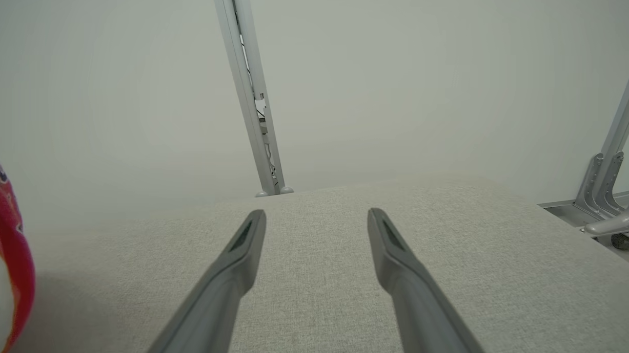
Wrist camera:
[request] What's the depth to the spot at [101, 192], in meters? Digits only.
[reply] 0.692
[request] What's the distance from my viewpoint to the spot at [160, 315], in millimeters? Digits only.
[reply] 215
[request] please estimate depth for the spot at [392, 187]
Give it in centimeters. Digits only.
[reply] 40.8
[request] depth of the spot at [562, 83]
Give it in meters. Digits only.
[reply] 0.644
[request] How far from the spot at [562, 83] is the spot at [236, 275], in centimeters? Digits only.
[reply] 91.4
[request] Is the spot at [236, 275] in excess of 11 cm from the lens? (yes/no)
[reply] no
